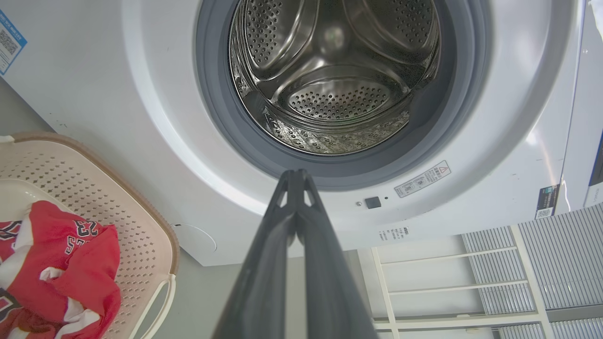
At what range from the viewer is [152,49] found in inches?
11.39

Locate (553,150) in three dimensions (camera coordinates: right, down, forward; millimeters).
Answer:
(311, -18, 269)

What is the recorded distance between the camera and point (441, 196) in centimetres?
34.4

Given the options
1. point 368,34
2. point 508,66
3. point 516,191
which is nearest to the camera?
point 508,66

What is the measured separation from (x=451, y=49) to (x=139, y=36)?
1.200 ft

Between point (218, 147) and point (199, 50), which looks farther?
point (218, 147)

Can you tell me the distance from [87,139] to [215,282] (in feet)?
1.53

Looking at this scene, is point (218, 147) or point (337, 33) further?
point (337, 33)

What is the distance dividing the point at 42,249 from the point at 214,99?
0.975 feet

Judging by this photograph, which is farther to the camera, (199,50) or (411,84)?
(411,84)

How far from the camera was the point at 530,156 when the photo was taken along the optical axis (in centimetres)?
27.7

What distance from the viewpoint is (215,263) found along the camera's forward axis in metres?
0.56

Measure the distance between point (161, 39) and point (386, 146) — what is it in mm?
344

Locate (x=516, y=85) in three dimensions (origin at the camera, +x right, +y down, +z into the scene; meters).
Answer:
(0.242, -0.089, 0.248)

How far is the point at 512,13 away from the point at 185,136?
42.7cm

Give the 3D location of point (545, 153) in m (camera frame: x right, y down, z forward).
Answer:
(0.304, -0.014, 0.272)

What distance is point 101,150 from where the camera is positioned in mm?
385

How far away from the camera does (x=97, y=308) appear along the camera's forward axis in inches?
12.49

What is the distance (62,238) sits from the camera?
1.004ft

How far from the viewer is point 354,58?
61.5cm

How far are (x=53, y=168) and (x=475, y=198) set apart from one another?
61.9 cm

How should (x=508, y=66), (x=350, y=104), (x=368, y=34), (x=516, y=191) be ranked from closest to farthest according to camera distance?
(x=508, y=66), (x=516, y=191), (x=368, y=34), (x=350, y=104)

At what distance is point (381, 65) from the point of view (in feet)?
2.01
